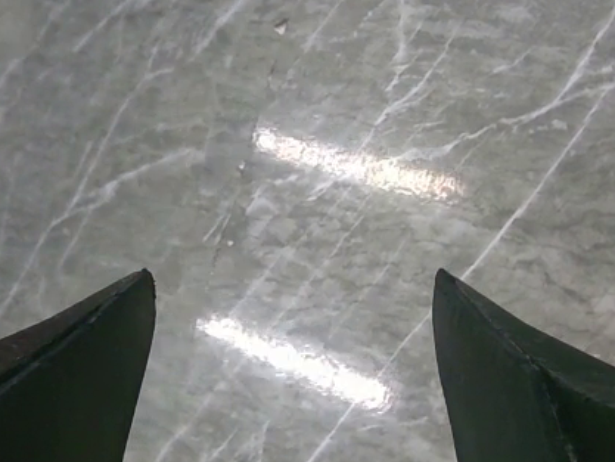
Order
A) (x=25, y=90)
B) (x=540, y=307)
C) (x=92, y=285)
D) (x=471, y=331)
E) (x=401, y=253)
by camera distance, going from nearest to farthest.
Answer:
(x=471, y=331) → (x=540, y=307) → (x=401, y=253) → (x=92, y=285) → (x=25, y=90)

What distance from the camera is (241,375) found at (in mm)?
410

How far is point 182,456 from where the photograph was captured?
424 millimetres

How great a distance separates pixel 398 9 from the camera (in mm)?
383

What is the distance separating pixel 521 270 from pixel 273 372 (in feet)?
0.579

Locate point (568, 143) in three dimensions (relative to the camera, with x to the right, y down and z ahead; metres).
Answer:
(0.153, -0.051, 0.337)

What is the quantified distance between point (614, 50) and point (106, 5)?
0.389 meters

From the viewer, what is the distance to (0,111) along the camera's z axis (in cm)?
52.2

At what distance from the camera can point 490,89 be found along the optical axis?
356mm

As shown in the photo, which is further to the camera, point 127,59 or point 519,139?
point 127,59

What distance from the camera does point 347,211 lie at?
15.26 inches

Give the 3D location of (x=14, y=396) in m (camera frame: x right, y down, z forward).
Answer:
(-0.041, 0.023, 0.081)

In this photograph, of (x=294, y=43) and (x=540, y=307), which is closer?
(x=540, y=307)

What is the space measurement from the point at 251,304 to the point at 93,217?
160 mm

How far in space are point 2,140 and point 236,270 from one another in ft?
0.885

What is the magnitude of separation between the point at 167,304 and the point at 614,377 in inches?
15.25

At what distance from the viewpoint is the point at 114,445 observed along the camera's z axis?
0.120 m

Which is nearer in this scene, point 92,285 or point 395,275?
point 395,275

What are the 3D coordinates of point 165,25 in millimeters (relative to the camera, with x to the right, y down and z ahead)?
(-113, -163, 457)

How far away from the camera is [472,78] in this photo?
36.1 cm

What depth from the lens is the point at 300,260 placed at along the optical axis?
39.8 cm

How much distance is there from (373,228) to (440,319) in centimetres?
24.3

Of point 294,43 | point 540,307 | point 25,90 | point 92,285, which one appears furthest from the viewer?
point 25,90
